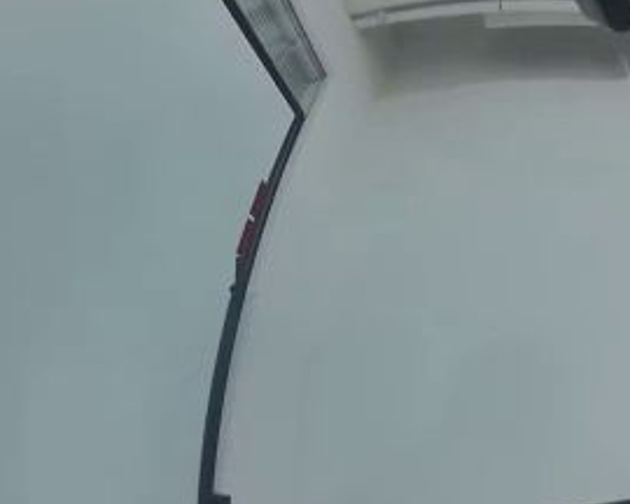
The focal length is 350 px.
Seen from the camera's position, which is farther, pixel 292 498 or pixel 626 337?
pixel 292 498

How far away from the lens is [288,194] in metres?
1.125

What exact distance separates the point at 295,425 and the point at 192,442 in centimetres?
63.6

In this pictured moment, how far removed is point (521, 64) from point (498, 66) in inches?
4.11

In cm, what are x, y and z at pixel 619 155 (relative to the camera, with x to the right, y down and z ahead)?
(94.1, -39.5, 88.6)

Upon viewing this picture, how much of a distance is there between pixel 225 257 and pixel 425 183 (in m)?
0.885

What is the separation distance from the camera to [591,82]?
1.126m

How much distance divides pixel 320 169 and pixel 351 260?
34.7 cm

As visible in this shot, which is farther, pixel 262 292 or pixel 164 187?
pixel 262 292

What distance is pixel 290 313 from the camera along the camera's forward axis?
1.090 metres

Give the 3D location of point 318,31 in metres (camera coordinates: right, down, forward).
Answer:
(-0.040, -0.798, 1.302)

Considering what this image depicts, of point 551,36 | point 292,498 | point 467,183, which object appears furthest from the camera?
point 551,36

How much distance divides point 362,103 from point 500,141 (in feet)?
2.142

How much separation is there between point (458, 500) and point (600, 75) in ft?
5.514

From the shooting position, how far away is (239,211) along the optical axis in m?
0.512

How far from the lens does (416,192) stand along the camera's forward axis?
118.3 centimetres

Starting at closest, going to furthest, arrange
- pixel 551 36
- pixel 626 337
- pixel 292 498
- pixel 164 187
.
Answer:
pixel 164 187 < pixel 626 337 < pixel 292 498 < pixel 551 36

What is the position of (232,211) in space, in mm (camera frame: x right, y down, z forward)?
(-107, -53, 501)

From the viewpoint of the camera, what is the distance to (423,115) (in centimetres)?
141.0

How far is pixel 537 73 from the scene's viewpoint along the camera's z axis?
128.3cm

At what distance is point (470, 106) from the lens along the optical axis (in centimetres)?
132.3

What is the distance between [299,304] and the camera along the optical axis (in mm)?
1130

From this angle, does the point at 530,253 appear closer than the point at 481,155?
Yes
